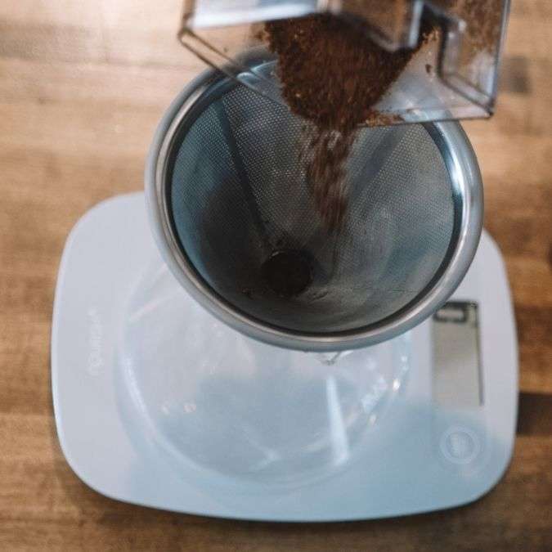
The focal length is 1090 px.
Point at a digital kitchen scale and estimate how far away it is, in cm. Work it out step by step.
Location: (238, 422)
Edge pixels: (51, 360), (513, 432)
Apparent size = √((513 - 51)² + (432 - 360)²) = 468 px
Physical size ≈ 20.2 cm
Distance from the camera = focal length × physical size / apparent size = 1090 × 20.2 / 468 = 47.0 cm
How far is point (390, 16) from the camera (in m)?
0.37
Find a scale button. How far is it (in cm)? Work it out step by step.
Location: (460, 445)
Edge pixels: (442, 435), (477, 455)
Apparent size = √((477 - 442)² + (455 - 435)²) = 40 px
Physical size ≈ 1.8 cm
Distance from the camera = focal length × physical size / apparent size = 1090 × 1.8 / 40 = 49.0 cm
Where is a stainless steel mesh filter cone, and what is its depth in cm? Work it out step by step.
Location: (276, 212)
Edge pixels: (145, 177), (469, 258)
Apparent size = √((469 - 145)² + (258 - 177)²) = 334 px
Physical size ≈ 12.8 cm
Distance from the camera = focal length × physical size / apparent size = 1090 × 12.8 / 334 = 41.8 cm
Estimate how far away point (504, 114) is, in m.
0.53
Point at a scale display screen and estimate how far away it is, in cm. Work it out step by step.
Location: (456, 356)
Edge pixels: (455, 301), (458, 407)
Apparent size = √((458 - 455)² + (407 - 301)²) = 106 px
Physical size ≈ 4.7 cm
Distance from the camera = focal length × physical size / apparent size = 1090 × 4.7 / 106 = 48.3 cm
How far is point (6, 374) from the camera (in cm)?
48.1
